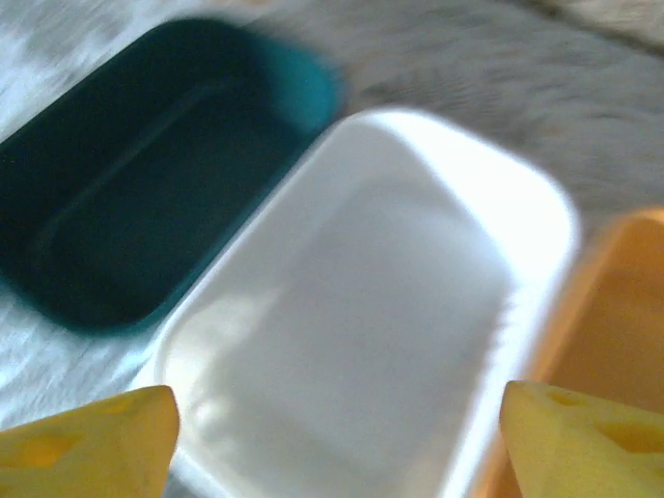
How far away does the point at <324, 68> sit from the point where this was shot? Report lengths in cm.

29.0

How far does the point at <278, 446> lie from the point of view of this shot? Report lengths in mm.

240

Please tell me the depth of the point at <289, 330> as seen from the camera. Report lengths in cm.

27.0

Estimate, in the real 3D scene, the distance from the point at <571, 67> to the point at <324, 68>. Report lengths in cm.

25.5

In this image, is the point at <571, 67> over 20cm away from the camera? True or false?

true

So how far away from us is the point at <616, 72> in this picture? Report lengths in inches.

15.0

